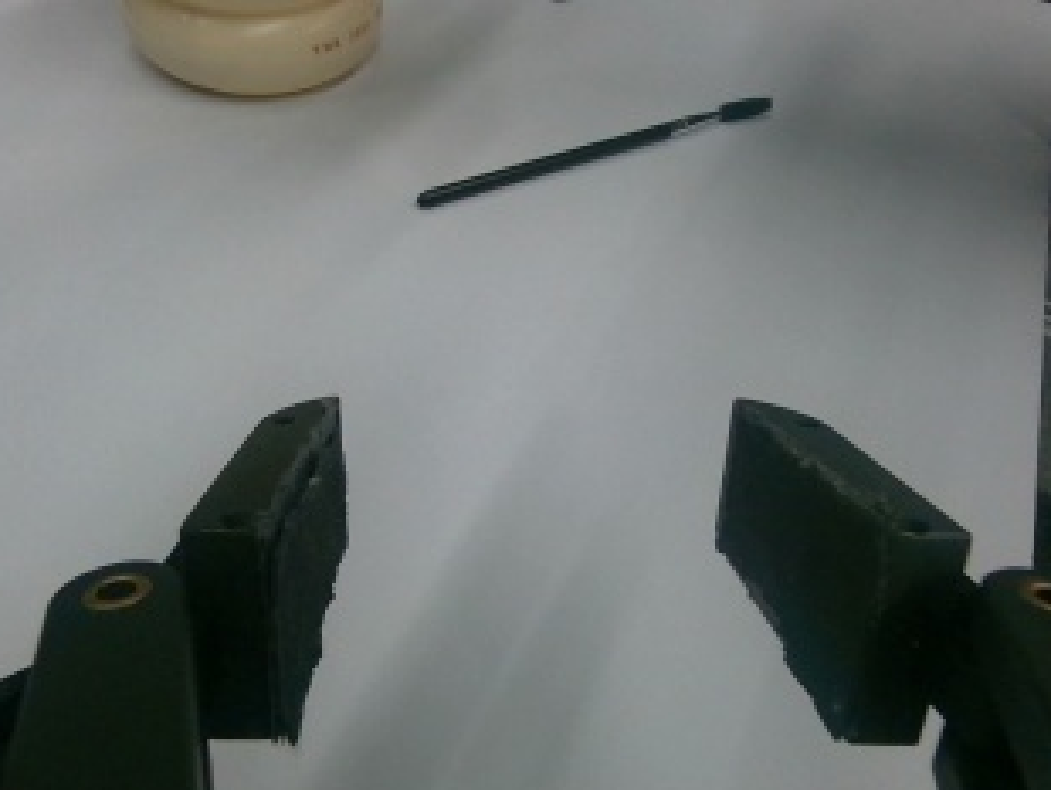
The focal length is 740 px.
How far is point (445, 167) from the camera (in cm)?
27.4
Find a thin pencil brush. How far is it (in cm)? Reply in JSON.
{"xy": [591, 154], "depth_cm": 28.3}
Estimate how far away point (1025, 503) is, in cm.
21.4
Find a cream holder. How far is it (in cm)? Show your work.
Pixel: (252, 38)
Endpoints: (137, 49), (374, 49)
Size in the image = 374 - 137 = 237 px
Real size ≈ 9.0 cm
Distance from the camera = focal length * real size / size in the image = 740 * 9.0 / 237 = 28.1 cm
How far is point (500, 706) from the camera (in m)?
0.166
